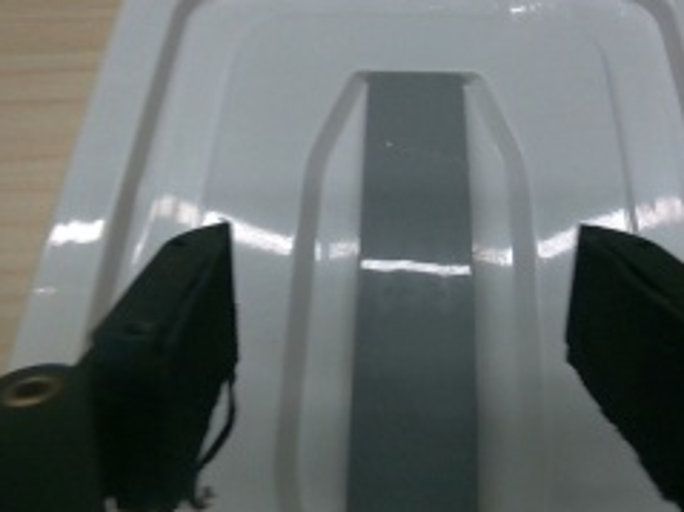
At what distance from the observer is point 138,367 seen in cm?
6.8

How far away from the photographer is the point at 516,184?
0.15 meters

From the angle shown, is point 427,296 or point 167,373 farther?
point 427,296

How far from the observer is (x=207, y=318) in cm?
8.3

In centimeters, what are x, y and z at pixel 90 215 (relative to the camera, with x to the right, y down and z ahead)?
(-6.0, -1.0, 14.9)

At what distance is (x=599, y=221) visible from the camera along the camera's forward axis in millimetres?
147

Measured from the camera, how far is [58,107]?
0.17 meters

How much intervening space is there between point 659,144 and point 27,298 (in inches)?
6.12

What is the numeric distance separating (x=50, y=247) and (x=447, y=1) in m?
0.12

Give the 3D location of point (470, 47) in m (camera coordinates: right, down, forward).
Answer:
(0.035, -0.057, 0.168)

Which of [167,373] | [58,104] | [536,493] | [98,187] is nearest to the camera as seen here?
[167,373]

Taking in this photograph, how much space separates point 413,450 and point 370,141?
7.4 centimetres

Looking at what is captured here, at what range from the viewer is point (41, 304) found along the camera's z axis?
14.1 centimetres

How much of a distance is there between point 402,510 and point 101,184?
0.333 ft

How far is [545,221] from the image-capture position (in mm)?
149

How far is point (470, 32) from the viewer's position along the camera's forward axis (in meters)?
0.17

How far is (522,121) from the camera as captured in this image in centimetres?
15.8

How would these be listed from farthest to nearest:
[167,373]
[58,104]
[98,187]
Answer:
[58,104] > [98,187] > [167,373]

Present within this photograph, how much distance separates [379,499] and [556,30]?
0.13m

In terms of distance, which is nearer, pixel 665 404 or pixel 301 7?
pixel 665 404

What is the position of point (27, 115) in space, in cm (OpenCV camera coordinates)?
(-8.9, -4.0, 17.5)

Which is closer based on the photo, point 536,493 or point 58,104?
point 536,493

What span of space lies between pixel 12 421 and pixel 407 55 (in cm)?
13.7
